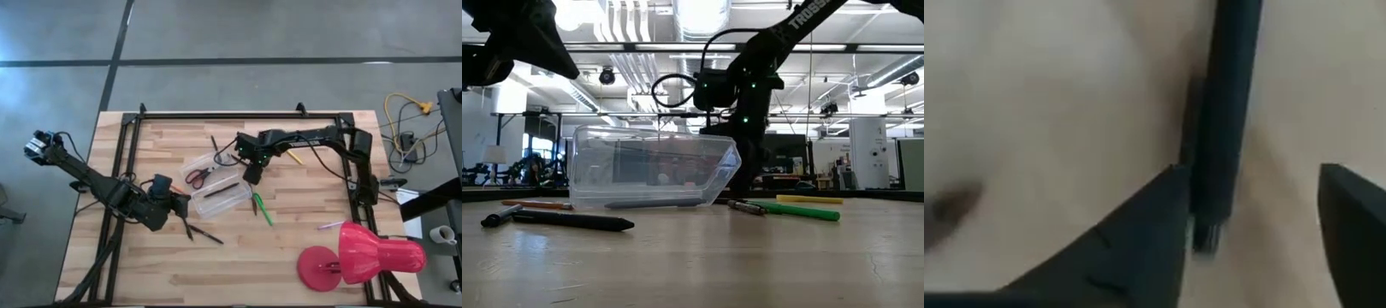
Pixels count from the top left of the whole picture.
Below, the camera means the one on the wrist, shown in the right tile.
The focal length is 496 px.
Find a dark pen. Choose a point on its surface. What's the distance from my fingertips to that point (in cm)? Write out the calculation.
Where the fingertips would meet: at (1265, 194), depth ~ 10.9 cm
Dark pen: at (1234, 17), depth ~ 11.3 cm
Ahead = object depth - fingertip depth = 11.3 - 10.9 = 0.4 cm
Right of the fingertips ~ -0.7 cm
Down from the fingertips ~ -4.0 cm
Distance = sqrt(ahead**2 + right**2 + down**2) = sqrt(0.4**2 + (-0.7)**2 + (-4.0)**2) = 4.1 cm
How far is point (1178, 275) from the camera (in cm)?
9.2
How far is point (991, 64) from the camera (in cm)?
11.6
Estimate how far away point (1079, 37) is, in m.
0.116
